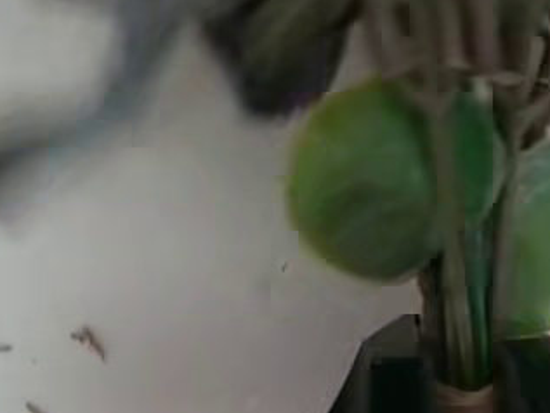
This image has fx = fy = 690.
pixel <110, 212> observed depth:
11 cm
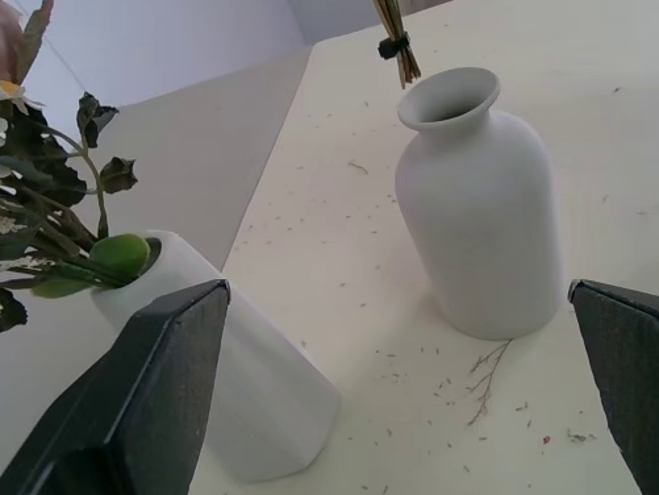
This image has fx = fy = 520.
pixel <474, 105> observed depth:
25 cm
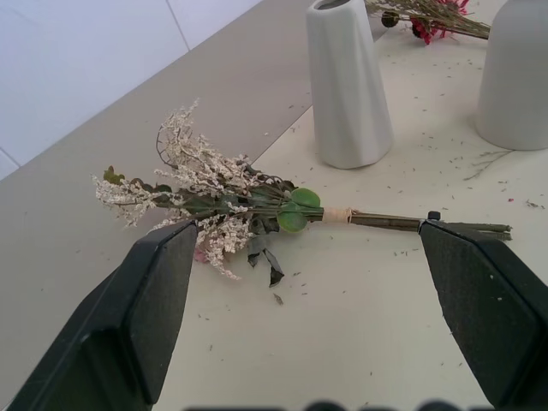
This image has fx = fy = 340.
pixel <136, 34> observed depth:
63 cm
